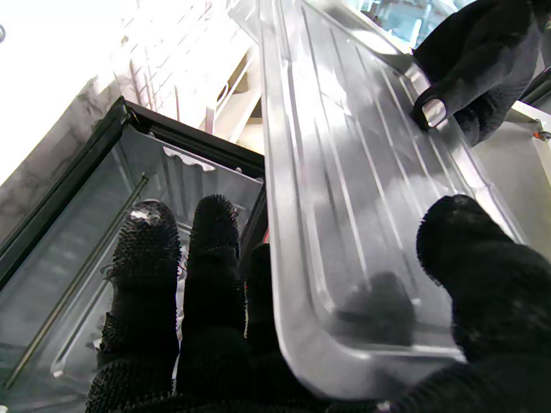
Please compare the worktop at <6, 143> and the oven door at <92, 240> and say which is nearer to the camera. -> worktop
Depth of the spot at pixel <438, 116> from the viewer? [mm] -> 196
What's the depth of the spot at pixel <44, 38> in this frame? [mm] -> 218
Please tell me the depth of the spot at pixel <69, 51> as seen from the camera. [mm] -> 242
